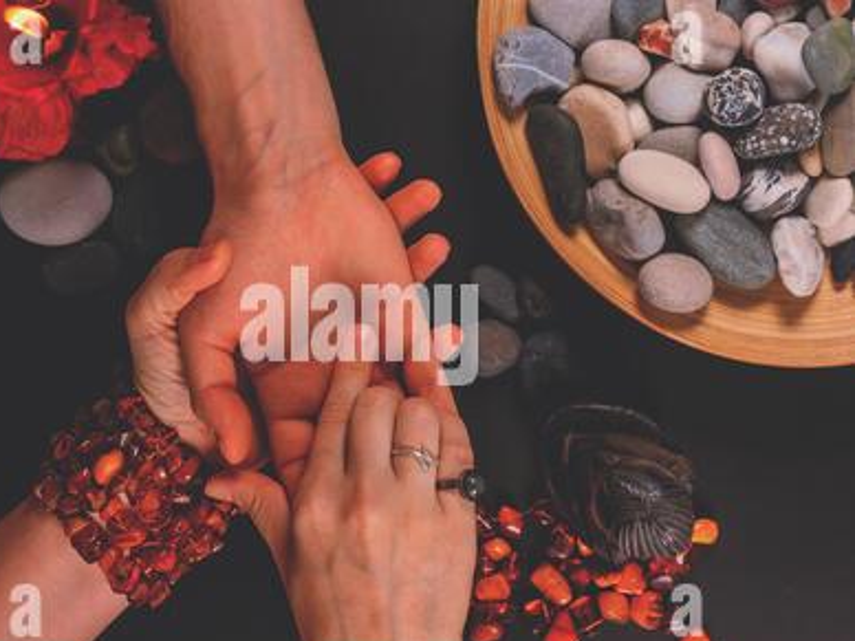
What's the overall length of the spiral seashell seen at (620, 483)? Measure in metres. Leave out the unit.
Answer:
0.081
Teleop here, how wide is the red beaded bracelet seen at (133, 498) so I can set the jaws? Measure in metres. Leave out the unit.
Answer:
0.083
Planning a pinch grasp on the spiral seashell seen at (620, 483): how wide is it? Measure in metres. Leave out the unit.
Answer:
0.055
